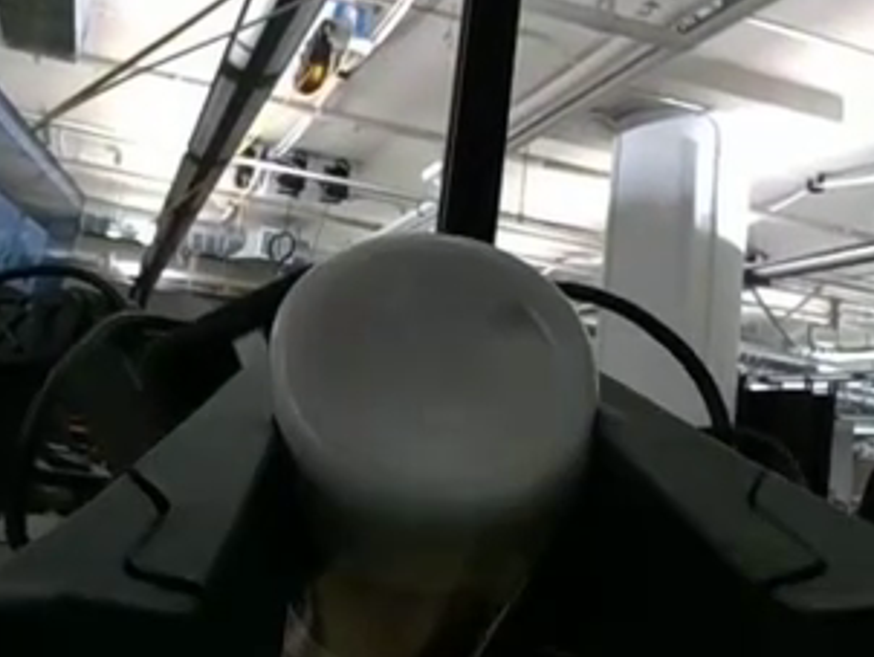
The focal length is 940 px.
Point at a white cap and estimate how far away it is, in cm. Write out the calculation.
Location: (432, 386)
Edge pixels: (276, 380), (594, 380)
Size in the image = 594 - 276 = 318 px
Physical size: about 2.9 cm
Depth = focal length * physical size / size in the image = 940 * 2.9 / 318 = 8.6 cm
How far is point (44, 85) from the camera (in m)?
4.72
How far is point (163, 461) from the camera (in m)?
0.08
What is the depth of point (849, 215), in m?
4.96
